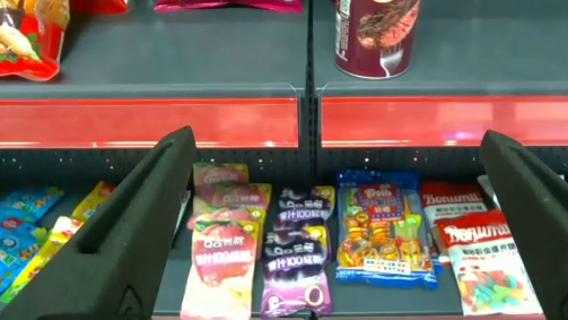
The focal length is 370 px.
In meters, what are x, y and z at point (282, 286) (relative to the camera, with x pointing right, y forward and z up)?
(0.000, 0.574, -0.197)

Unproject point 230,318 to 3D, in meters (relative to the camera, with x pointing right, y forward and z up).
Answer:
(-0.078, 0.560, -0.238)

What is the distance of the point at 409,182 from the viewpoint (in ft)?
2.30

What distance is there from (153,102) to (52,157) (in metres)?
0.64

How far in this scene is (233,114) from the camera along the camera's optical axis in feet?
0.94

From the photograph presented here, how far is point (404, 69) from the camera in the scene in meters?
0.30

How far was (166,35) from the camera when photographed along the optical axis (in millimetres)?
377

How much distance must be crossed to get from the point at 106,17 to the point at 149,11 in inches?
1.84

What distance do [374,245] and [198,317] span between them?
0.29m

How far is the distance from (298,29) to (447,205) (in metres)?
0.46

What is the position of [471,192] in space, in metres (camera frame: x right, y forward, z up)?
(0.364, 0.683, -0.064)

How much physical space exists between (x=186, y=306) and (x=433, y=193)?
18.89 inches

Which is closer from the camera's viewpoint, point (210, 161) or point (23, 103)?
point (23, 103)

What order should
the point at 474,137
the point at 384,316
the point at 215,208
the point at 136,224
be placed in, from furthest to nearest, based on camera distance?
the point at 215,208
the point at 384,316
the point at 474,137
the point at 136,224

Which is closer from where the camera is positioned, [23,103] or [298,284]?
[23,103]

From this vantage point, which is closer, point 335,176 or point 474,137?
point 474,137

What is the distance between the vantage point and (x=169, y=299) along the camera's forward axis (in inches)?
23.33

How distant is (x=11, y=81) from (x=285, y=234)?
0.44 m

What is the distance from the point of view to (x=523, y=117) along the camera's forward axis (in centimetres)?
27.0

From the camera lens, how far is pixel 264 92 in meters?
0.28

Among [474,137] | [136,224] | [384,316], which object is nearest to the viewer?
[136,224]

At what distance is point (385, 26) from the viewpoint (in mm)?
263

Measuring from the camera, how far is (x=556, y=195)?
0.300 feet
